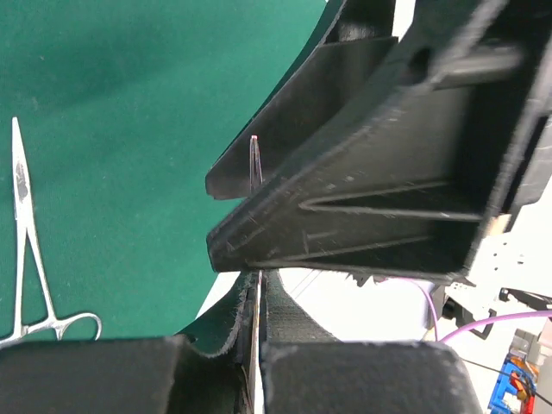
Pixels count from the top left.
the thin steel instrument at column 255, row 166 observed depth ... 5 inches
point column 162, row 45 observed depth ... 9 inches
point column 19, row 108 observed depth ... 7 inches
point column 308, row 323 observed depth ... 3 inches
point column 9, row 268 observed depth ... 7 inches
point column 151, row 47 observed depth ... 9 inches
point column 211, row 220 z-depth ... 11 inches
